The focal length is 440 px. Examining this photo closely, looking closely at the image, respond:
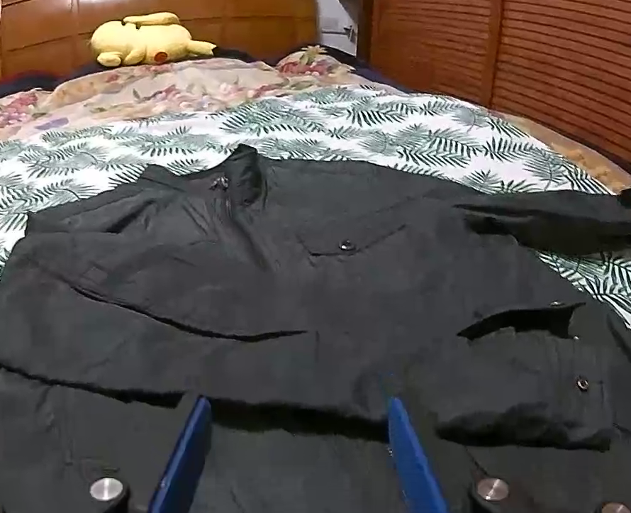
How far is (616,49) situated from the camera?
69.6cm

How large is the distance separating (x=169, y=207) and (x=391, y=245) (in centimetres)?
25.0

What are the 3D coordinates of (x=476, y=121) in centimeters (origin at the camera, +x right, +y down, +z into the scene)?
(30.8, -26.4, 77.3)

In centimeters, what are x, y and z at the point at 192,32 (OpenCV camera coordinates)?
(-50.2, -94.6, 159.9)

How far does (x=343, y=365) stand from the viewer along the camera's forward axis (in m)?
0.247

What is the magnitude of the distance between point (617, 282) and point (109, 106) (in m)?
1.303

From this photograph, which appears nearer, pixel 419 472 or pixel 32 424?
pixel 419 472

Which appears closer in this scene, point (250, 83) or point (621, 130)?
point (621, 130)

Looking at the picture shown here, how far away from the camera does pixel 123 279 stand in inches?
13.36

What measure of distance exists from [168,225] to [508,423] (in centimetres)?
36.7

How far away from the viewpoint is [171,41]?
1446 mm

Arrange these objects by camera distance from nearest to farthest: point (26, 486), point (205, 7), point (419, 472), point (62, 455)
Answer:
point (419, 472) < point (26, 486) < point (62, 455) < point (205, 7)

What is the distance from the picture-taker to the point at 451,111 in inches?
32.10

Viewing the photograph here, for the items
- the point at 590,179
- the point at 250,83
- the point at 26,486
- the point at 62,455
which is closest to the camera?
the point at 26,486

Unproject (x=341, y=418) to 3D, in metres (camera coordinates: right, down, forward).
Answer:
(0.015, 0.090, 0.232)

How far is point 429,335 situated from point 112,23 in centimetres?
165.0

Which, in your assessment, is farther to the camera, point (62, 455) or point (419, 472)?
point (62, 455)

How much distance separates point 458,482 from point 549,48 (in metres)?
1.113

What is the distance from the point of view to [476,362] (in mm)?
256

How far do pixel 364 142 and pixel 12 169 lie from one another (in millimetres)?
646

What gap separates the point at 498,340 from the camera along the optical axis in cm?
28.0

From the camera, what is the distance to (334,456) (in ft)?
0.689

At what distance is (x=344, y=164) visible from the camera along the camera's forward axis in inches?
23.50
